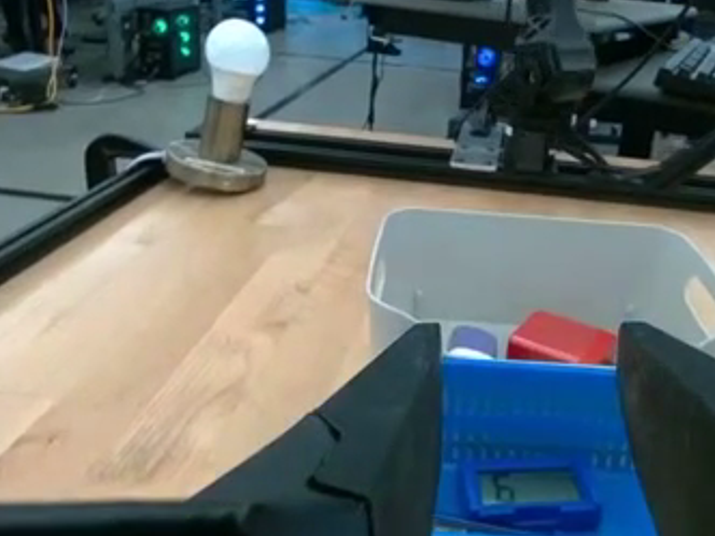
Prompt: A horizontal line sweeps up the photo from the bottom edge. Which of the small display at column 526, row 491 or the red block at column 563, row 343 does it touch first?
Response: the small display

Prompt: From the camera's point of view, which way should the gripper move to reach the red block at column 563, row 343, left or right?
Response: right

